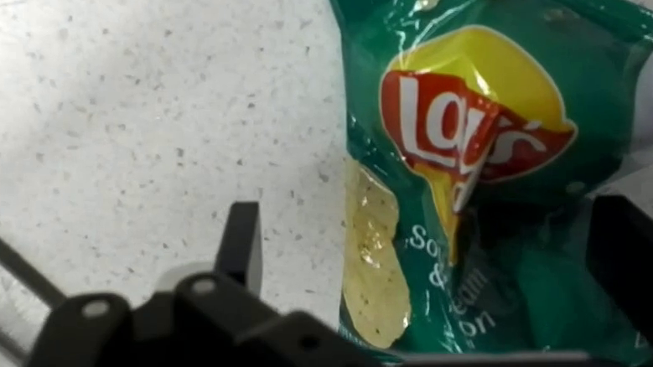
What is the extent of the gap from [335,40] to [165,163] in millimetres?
76

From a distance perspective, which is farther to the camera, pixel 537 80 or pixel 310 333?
pixel 537 80

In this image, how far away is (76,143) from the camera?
0.217 m

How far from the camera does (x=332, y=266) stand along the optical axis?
23.8cm

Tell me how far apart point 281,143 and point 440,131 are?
0.075 meters

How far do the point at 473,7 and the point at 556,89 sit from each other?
0.094ft

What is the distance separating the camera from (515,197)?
165mm

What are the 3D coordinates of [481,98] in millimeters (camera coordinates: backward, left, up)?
(-145, -37, 20)

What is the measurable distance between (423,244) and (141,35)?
0.117m

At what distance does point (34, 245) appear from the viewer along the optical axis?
0.752 ft

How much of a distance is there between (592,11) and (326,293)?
0.141 meters

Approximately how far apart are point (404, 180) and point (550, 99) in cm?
5.6

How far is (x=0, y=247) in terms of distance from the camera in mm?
229

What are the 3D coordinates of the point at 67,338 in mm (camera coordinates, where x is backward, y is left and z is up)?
(-99, 42, -25)

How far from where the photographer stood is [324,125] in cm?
21.9

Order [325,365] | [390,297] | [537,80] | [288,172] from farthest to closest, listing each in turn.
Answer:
[288,172], [390,297], [537,80], [325,365]

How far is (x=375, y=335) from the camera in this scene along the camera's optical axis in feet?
0.694

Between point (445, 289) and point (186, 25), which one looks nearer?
point (445, 289)

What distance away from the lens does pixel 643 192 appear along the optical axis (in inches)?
9.19

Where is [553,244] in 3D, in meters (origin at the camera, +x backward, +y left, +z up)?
(-0.178, -0.065, -0.017)

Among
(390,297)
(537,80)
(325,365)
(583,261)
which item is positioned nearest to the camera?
(325,365)

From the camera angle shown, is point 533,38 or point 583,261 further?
point 583,261

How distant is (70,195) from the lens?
223mm
